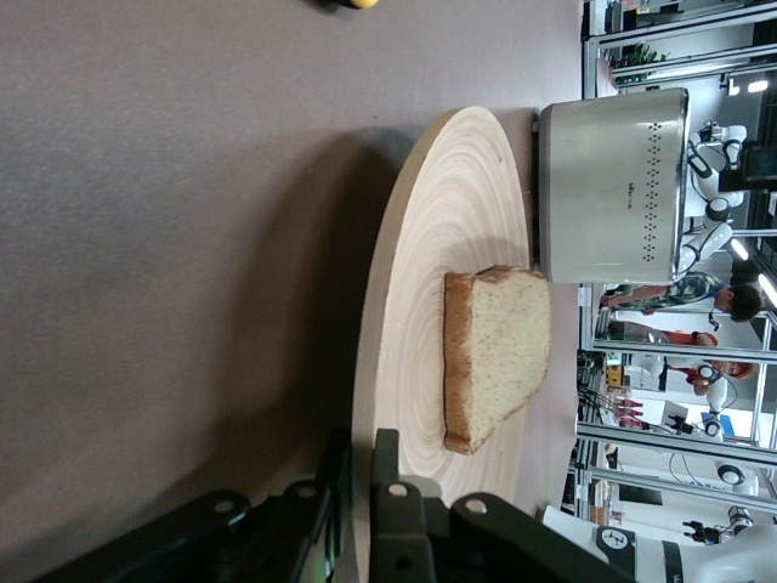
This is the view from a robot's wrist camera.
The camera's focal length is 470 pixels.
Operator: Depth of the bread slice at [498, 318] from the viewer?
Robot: Approx. 28 centimetres
